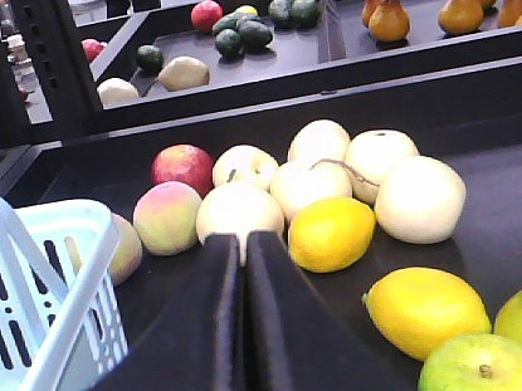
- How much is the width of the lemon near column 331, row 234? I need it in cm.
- 8 cm.
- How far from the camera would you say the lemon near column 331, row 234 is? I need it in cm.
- 55 cm.
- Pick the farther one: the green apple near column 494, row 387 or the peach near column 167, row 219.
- The peach.
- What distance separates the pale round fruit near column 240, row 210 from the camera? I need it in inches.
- 23 in.
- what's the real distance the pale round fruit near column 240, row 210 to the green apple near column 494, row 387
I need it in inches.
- 11 in.
